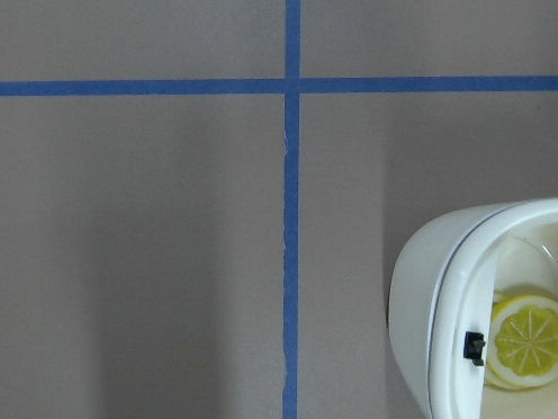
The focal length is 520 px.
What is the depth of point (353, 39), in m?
0.350
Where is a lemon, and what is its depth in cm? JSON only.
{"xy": [533, 336], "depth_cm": 33.4}
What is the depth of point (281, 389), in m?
0.358
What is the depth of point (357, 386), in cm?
35.6
